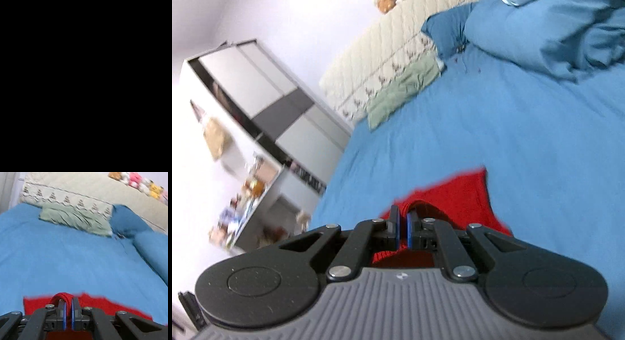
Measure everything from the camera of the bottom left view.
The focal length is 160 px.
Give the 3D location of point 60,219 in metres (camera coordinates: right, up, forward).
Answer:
(-0.191, 0.299, 1.225)

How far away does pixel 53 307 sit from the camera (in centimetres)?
10.8

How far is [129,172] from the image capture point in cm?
155.1

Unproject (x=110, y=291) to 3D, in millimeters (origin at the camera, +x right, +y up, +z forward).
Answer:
(105, -141, 596)

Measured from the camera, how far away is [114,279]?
27.70 inches

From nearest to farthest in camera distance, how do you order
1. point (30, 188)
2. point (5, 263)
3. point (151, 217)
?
point (5, 263), point (30, 188), point (151, 217)

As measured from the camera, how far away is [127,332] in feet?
0.25

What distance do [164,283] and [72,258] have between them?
0.55 m

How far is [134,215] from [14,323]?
5.447ft

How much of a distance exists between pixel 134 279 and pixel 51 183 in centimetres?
125.9

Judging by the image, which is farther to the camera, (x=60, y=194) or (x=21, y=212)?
(x=60, y=194)

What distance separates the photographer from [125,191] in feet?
5.17

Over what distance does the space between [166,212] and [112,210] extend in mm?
733

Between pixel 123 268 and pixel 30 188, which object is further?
pixel 30 188

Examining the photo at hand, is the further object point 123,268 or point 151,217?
point 151,217

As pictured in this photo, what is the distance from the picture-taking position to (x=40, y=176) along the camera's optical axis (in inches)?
56.14

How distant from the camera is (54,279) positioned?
54.5 cm

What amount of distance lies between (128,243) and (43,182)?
41.26 inches

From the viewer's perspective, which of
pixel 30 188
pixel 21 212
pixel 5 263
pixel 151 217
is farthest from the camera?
pixel 151 217

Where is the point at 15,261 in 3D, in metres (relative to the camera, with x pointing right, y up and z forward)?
(-0.265, -0.019, 0.561)

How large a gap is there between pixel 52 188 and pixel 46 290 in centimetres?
129.7

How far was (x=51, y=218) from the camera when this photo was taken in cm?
120.9

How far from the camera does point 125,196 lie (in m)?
1.59
